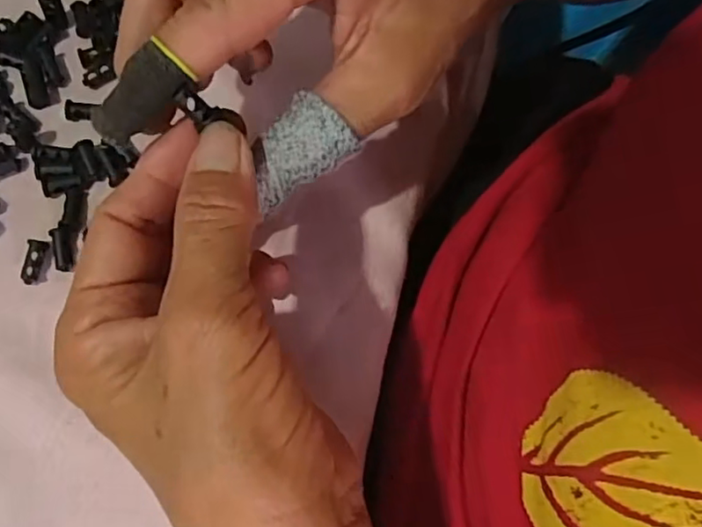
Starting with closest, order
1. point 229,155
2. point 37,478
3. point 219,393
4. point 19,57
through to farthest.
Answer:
1. point 219,393
2. point 229,155
3. point 37,478
4. point 19,57

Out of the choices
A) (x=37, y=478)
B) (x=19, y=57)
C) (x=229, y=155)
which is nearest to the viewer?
(x=229, y=155)

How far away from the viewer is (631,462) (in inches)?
6.09

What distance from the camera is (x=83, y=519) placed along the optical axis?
7.94 inches

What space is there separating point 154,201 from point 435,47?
0.099 meters

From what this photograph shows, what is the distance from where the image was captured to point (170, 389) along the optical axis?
143 mm

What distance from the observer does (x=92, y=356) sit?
0.159 metres

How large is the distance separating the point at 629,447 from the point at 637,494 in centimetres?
1.0

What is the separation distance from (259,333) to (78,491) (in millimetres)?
110

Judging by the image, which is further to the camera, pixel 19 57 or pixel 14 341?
pixel 19 57

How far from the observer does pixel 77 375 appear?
15.9 centimetres

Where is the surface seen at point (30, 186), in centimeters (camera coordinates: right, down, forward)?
(-12.9, -3.1, 22.9)

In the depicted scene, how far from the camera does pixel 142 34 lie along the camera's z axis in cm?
17.1

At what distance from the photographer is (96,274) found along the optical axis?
0.557 feet

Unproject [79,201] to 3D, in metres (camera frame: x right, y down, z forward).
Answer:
(-0.108, -0.024, 0.228)

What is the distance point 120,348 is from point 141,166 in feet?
0.182

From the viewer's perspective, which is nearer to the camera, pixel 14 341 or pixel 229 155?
pixel 229 155

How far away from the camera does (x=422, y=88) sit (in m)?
0.195

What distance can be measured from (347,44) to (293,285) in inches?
3.61

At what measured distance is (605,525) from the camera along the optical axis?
155 mm

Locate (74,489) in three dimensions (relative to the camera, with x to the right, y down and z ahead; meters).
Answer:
(-0.097, 0.079, 0.203)

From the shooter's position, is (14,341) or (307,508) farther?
(14,341)

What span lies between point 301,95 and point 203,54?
34mm
